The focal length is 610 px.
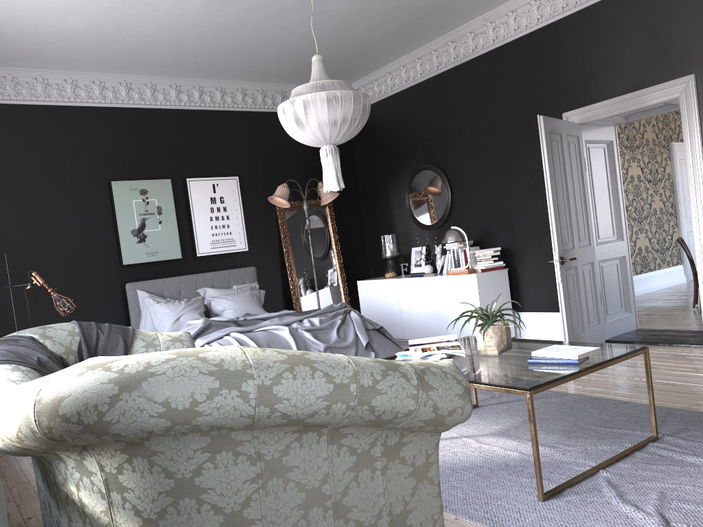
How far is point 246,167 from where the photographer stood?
8.70 metres

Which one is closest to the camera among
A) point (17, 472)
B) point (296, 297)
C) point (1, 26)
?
point (17, 472)

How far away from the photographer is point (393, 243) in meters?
8.99

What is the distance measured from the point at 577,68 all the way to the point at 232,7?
364cm

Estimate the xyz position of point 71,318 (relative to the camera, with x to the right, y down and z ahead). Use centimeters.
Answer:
(-335, 51, 730)

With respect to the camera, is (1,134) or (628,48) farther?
(1,134)

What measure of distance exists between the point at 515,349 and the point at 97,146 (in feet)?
19.4

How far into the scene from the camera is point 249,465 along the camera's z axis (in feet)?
5.64

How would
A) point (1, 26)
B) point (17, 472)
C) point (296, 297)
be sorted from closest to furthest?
point (17, 472) < point (1, 26) < point (296, 297)

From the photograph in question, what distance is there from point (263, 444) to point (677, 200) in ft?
36.8

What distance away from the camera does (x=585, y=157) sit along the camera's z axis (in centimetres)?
658

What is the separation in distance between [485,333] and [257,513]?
2.39 meters

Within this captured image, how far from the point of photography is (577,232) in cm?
618

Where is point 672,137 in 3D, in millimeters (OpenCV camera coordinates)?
(5809, -2500, 11017)

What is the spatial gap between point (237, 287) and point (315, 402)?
6850mm

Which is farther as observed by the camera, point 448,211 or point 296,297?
point 296,297

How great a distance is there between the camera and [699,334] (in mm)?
6247

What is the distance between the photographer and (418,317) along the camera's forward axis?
26.4 ft

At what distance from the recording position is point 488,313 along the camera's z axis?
13.0 ft

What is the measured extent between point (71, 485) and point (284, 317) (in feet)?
14.7

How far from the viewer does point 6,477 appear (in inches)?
178

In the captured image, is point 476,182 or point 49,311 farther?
point 476,182

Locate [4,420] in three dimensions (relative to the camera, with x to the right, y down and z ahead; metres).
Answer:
(-0.96, 0.40, 1.69)
